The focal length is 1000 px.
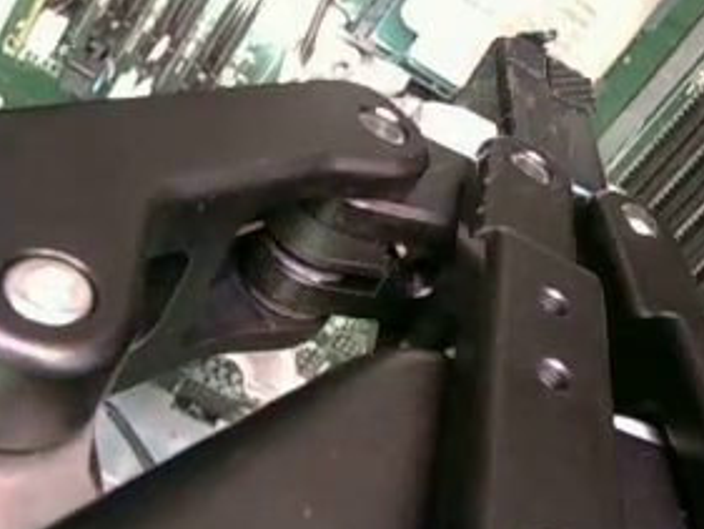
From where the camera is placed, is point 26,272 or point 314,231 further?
point 314,231

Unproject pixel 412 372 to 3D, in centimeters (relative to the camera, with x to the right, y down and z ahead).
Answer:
(0.5, 0.9, 8.9)

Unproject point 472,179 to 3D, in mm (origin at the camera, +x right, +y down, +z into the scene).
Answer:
(15, -11, 125)

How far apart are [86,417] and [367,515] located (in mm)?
22

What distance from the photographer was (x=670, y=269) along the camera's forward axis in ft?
0.40

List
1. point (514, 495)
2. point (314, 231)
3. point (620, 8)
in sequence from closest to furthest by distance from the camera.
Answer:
point (514, 495), point (314, 231), point (620, 8)

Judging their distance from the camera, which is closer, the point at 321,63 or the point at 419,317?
the point at 419,317

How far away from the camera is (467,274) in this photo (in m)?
0.10

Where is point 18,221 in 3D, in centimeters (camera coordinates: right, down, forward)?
(-2.5, -0.3, 7.8)

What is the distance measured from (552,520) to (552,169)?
0.07 m

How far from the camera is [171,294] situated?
0.336 ft

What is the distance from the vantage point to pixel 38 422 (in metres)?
0.07

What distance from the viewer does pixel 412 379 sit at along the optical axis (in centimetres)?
8.9

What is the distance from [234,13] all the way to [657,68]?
0.295ft

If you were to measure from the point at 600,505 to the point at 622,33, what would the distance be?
0.452 feet

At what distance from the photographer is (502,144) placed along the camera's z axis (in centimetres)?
12.9

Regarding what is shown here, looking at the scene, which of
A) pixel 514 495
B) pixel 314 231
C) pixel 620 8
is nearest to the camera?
pixel 514 495

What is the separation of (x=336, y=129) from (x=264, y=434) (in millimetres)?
45

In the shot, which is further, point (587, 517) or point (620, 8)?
point (620, 8)

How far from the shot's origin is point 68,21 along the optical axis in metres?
0.20

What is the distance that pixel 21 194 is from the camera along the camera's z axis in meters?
0.08

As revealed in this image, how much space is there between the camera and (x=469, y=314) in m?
0.09

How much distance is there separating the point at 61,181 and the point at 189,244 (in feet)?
0.06
